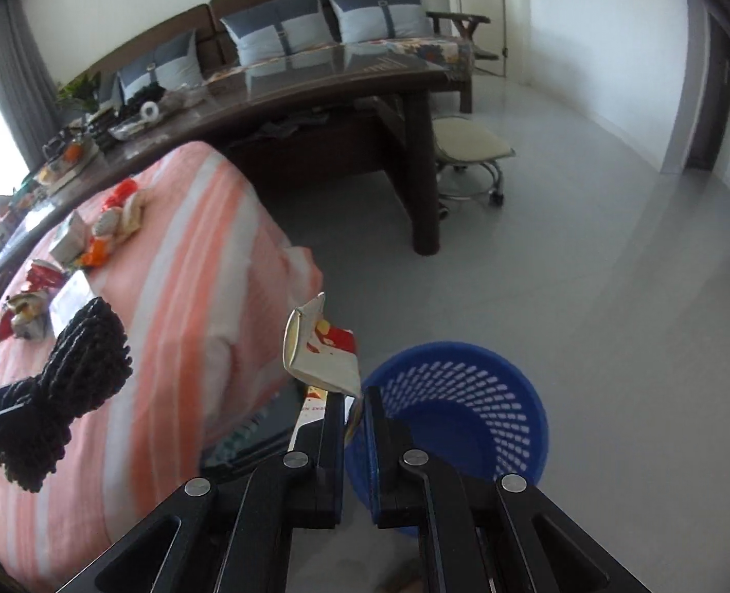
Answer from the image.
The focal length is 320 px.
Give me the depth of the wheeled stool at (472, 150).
76 centimetres.
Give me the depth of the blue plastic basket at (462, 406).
50 centimetres.
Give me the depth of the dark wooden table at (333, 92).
47 centimetres.
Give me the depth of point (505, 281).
75 centimetres.
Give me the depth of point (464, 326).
68 centimetres.
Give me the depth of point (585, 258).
77 centimetres.
